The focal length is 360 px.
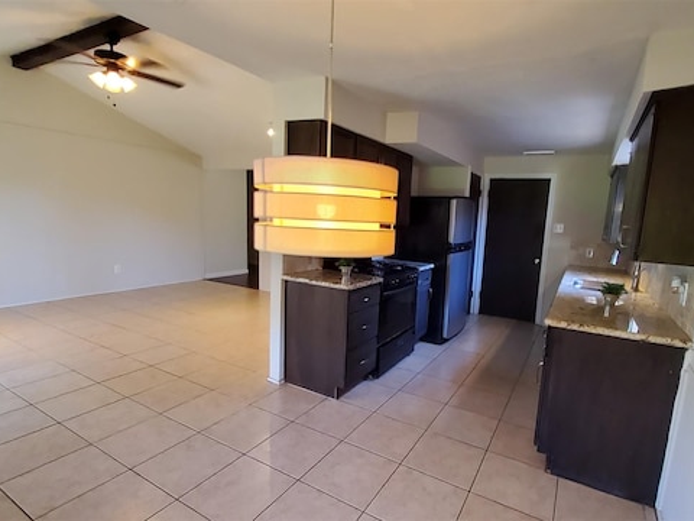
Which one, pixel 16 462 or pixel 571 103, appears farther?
pixel 571 103

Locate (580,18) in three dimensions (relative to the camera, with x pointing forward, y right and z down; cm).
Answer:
(159, 108, -112)

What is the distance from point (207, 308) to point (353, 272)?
118 inches

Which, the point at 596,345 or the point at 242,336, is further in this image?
the point at 242,336

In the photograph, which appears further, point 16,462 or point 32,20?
point 32,20

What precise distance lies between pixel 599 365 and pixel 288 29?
96.3 inches

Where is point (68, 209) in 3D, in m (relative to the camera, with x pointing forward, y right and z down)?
(5.58, -3.91, -0.73)

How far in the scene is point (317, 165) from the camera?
3.76 feet

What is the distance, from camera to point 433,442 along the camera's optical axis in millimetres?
2320

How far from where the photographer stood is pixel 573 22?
5.35ft

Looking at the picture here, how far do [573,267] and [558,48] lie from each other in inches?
132

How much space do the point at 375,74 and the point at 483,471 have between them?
262 cm

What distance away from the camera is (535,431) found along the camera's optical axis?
2.24 meters

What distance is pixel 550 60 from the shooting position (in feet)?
6.72

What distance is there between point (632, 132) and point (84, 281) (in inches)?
273

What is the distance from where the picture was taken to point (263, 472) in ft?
6.79

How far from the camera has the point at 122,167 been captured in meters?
6.05

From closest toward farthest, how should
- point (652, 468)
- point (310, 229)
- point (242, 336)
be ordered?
point (310, 229) < point (652, 468) < point (242, 336)

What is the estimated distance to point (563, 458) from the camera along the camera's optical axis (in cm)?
195

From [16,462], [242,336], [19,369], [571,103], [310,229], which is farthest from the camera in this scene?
[242,336]

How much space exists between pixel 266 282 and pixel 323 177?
558cm

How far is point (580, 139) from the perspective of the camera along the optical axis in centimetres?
375

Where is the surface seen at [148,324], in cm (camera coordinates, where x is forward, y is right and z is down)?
(462, -235, 77)
